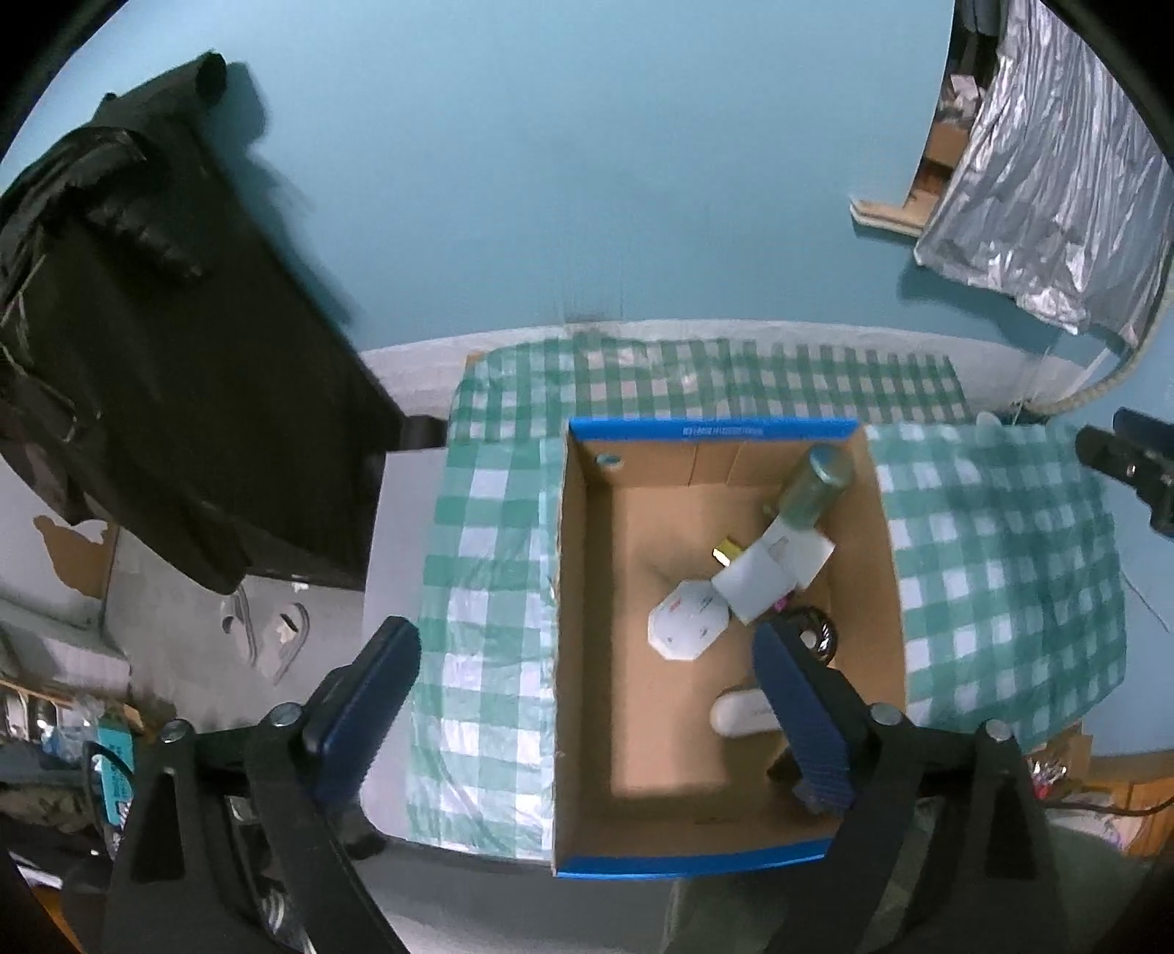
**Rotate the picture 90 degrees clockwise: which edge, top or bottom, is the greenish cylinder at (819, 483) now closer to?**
bottom

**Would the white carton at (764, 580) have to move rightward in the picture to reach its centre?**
no

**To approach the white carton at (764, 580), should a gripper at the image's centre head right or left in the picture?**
right

